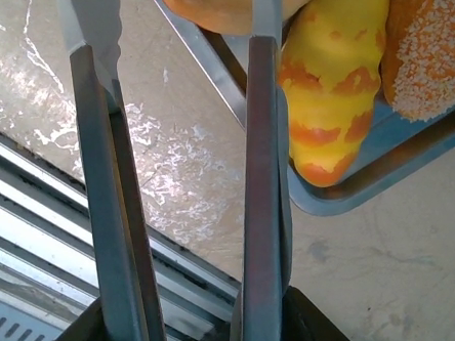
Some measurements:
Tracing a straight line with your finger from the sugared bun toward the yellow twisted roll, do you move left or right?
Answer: Left.
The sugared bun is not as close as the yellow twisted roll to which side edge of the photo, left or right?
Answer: Left.
